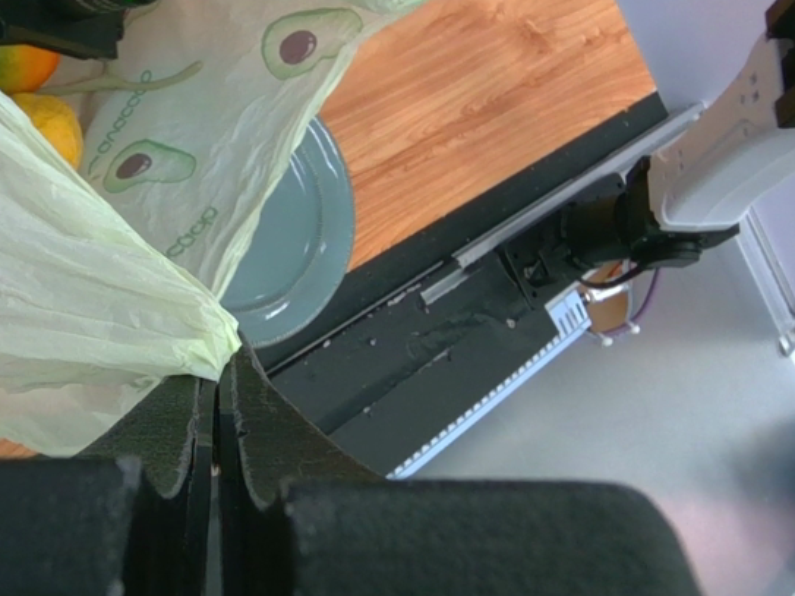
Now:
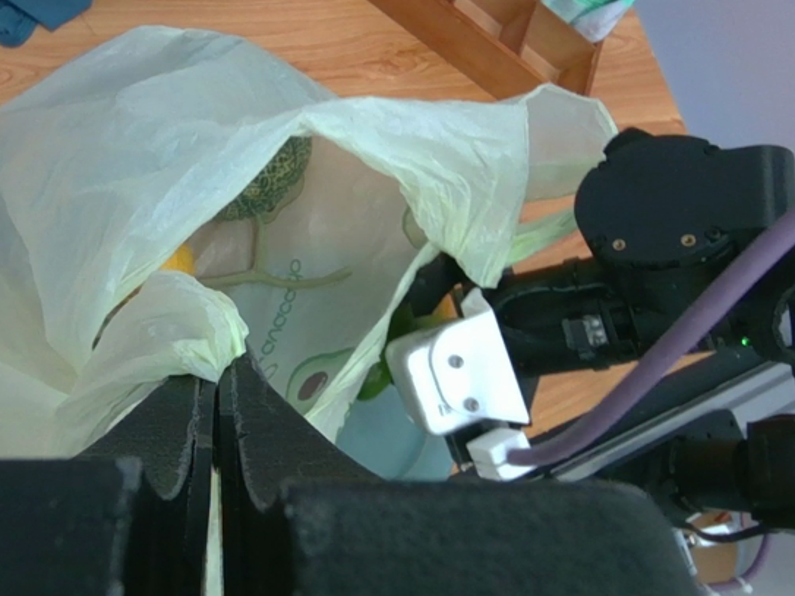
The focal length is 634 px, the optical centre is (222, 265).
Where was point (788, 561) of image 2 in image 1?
[672, 301]
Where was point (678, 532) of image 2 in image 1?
[574, 291]
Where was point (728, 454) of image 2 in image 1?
[610, 209]
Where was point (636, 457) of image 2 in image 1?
[530, 228]
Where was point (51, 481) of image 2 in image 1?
on the gripper
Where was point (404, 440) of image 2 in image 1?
[299, 241]
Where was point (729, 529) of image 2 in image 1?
[620, 281]
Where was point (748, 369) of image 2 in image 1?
[636, 134]
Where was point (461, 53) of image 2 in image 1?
out of view
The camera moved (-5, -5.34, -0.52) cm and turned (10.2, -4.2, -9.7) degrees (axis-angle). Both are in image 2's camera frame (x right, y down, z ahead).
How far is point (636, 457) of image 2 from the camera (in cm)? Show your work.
Same point in image 1: (530, 228)
Lens distortion: small
With the camera's turn undone = (530, 228) rotated by (-10.2, 4.2, 9.7) degrees = (586, 401)
Parallax in y = 401 - 457 = -56 px
Pixels from centre = 401 - 265 = 136 px
Depth = (focal length * move down - pixels from centre * move ahead) / parallax = (634 * (-5.34) - 136 * (-0.52)) / (-56) = (-3385.56 - (-70.72)) / (-56) = -3314.84 / (-56) = 59.2 cm
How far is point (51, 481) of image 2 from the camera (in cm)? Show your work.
Same point in image 1: it moves with the camera, so can't triangulate
Depth by eye ~ 3.4 cm
